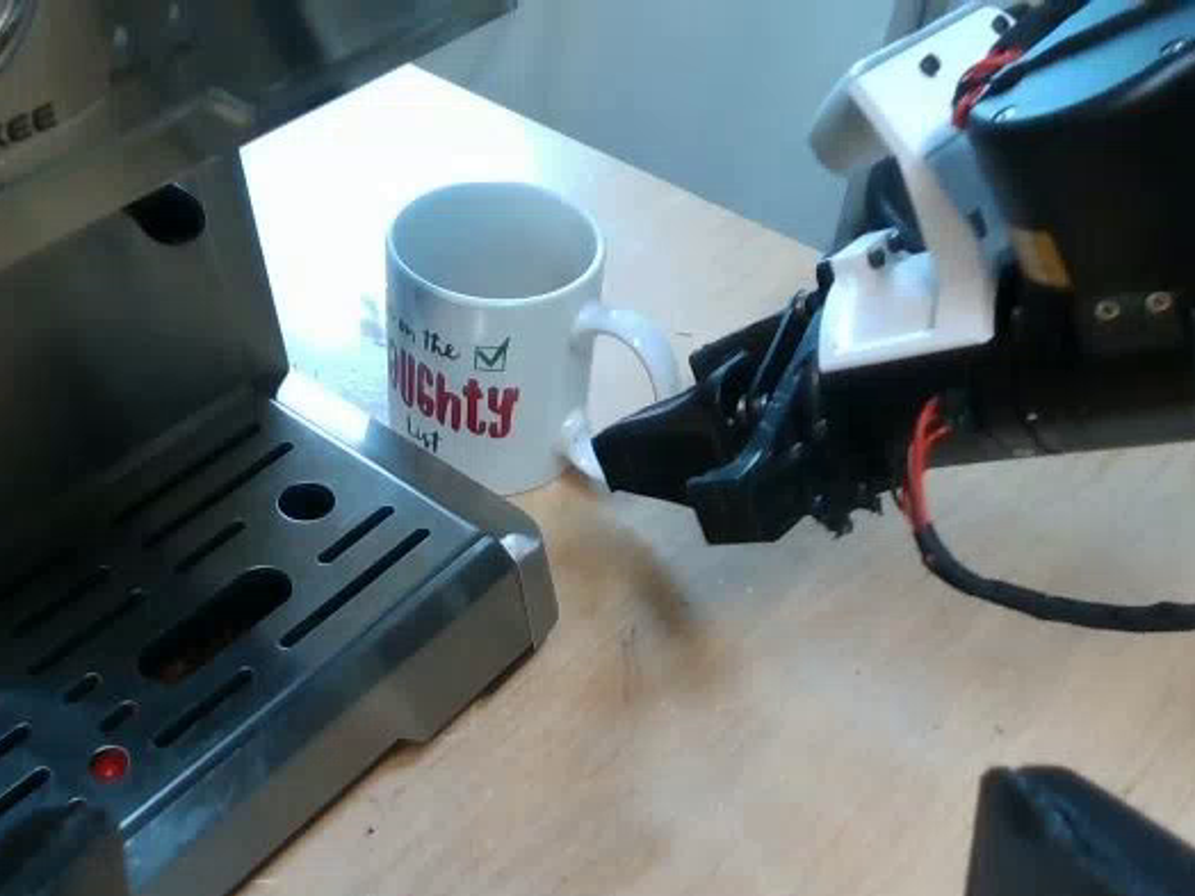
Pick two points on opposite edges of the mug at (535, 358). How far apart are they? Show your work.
True size: about 11.4 cm
Edge pixels: (535, 188), (535, 486)
Size in the image = 486 - 188 = 298 px
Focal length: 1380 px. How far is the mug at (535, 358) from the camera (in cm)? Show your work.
Distance from the camera = focal length * true size / size in the image = 1380 * 11.4 / 298 = 52.8 cm
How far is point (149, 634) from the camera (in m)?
0.417
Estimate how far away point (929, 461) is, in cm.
38.6
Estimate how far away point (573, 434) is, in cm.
54.0
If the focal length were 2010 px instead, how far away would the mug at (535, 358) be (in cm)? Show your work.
Distance from the camera = focal length * true size / size in the image = 2010 * 11.4 / 298 = 76.9 cm
